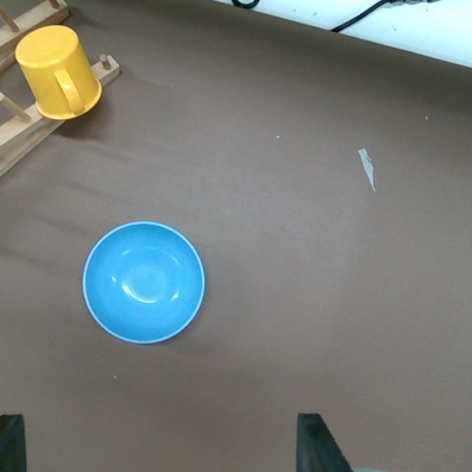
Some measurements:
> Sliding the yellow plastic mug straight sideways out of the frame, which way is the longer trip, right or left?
right
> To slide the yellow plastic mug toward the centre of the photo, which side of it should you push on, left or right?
left
